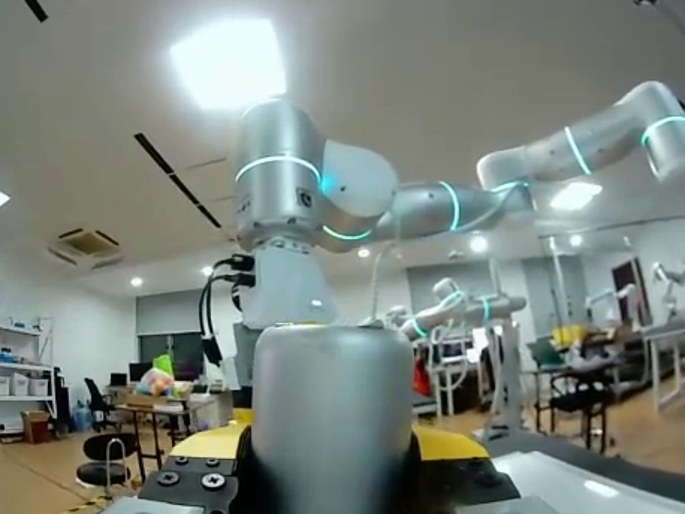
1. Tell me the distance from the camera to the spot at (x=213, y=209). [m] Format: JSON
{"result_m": 3.12}
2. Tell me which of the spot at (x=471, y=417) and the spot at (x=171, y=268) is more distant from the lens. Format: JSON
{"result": "spot at (x=171, y=268)"}
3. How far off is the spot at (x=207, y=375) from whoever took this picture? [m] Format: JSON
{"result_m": 4.74}
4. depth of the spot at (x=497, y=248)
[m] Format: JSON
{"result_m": 4.92}
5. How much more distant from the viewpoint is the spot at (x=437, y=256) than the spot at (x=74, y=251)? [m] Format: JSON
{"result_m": 1.83}
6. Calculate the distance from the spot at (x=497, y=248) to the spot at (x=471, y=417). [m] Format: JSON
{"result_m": 2.81}
